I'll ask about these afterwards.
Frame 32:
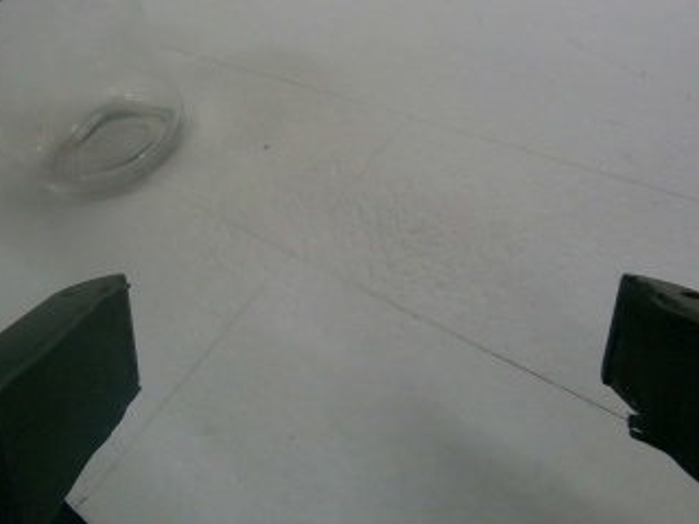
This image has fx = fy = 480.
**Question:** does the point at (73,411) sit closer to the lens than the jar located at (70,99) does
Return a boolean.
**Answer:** true

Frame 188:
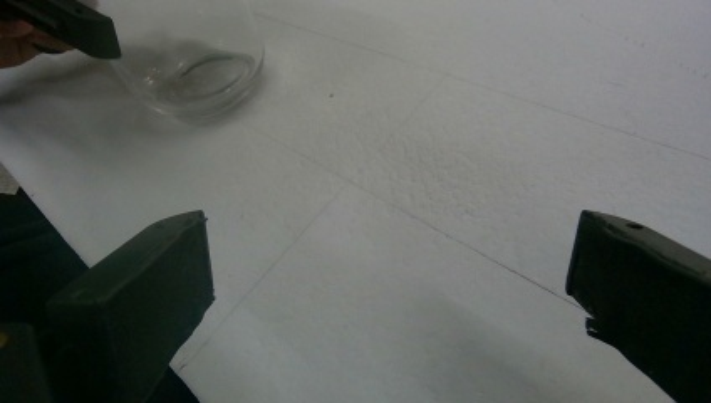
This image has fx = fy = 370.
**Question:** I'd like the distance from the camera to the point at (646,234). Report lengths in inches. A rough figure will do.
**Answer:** 3

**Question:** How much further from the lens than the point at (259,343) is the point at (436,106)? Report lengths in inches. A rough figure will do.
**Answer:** 2

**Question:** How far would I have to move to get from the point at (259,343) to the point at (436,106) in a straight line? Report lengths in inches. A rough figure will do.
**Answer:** 6

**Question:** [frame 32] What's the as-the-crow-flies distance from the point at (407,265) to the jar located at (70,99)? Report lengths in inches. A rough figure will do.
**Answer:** 7

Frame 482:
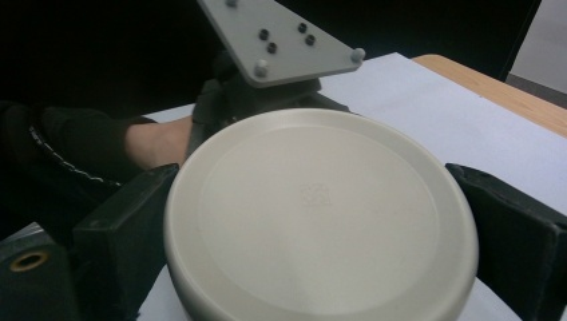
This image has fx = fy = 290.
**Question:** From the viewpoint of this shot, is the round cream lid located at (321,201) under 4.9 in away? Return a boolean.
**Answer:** true

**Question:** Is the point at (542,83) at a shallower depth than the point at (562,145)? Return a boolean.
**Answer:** false

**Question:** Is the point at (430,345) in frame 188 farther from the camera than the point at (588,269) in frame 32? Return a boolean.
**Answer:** false

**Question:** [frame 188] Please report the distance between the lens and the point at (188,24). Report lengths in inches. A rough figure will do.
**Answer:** 12

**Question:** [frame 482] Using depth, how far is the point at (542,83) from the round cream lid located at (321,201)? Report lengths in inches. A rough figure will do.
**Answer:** 76

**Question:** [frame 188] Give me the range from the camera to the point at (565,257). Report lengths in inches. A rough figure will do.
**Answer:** 6

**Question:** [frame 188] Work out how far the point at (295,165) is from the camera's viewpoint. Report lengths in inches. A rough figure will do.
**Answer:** 8

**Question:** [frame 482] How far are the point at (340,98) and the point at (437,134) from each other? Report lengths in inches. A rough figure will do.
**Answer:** 6

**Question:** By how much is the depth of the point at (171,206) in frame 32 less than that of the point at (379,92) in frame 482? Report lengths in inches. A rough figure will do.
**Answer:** 10

